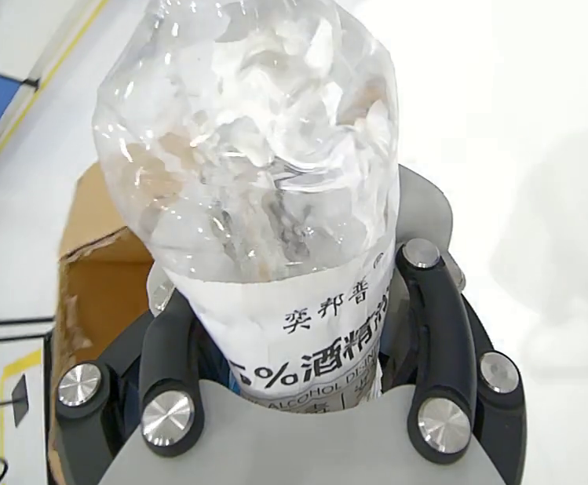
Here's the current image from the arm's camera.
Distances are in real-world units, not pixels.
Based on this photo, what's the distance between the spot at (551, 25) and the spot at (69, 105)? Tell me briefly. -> About 3354 mm apart.
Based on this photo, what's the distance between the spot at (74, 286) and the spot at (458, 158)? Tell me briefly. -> About 500 mm apart.
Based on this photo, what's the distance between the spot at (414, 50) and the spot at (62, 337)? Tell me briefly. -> About 548 mm apart.
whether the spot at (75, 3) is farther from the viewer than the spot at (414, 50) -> Yes
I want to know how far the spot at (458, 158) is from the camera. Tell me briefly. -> Estimated at 355 mm.
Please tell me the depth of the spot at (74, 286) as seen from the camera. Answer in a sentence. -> That's 528 mm.
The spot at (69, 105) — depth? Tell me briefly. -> Roughly 2848 mm from the viewpoint.
